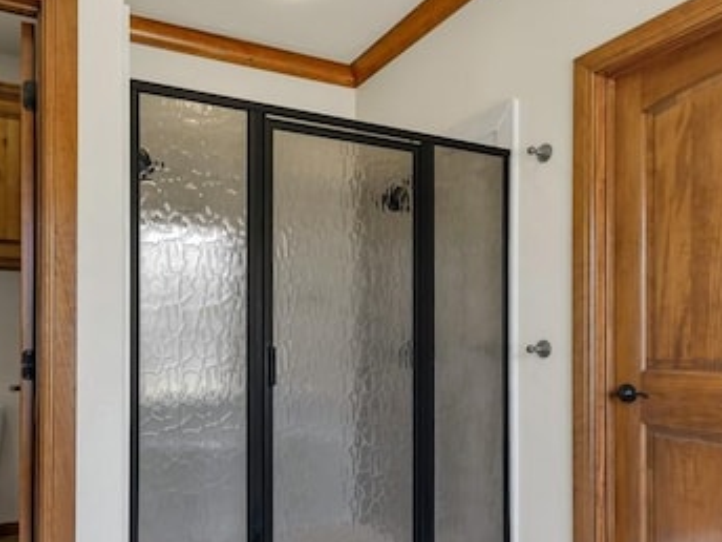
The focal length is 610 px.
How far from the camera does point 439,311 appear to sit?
2301 millimetres

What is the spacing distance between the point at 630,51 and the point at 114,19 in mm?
1550

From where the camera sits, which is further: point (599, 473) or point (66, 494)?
point (599, 473)

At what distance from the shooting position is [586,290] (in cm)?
211

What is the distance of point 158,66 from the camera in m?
3.30

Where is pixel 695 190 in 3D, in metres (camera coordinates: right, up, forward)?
(1.00, 0.23, 1.92)

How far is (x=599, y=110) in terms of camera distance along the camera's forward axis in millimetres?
2175

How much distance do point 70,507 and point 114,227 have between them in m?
0.75

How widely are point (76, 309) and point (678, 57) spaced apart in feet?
6.30

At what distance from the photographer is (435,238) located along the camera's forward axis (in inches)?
90.9

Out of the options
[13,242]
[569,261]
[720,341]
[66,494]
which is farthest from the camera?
[13,242]

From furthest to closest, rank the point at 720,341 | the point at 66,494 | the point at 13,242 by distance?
the point at 13,242 > the point at 720,341 > the point at 66,494

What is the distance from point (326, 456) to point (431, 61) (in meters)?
1.98

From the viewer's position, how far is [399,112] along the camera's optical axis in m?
3.31

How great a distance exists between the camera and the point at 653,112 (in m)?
2.07

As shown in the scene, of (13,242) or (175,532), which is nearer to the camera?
(175,532)

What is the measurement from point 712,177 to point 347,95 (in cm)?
234

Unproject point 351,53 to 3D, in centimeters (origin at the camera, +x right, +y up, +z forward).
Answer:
(-6, 120, 358)

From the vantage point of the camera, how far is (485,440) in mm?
2335

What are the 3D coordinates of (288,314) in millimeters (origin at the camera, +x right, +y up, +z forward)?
(-238, -145, 1977)

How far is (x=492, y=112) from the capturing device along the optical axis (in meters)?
2.62

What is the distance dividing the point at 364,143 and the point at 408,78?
1214 mm

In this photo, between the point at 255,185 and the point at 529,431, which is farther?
the point at 529,431
